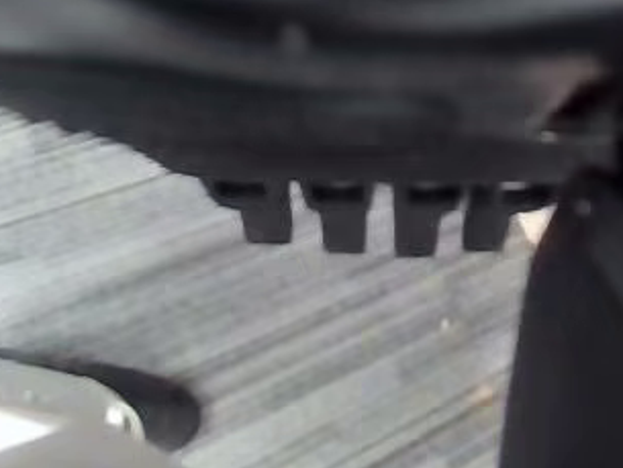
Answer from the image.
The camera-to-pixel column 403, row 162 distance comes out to 3 inches.
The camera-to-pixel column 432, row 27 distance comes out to 2 inches.
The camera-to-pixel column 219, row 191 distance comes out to 4 inches.
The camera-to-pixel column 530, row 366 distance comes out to 2 inches.
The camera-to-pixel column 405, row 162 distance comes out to 3 inches.
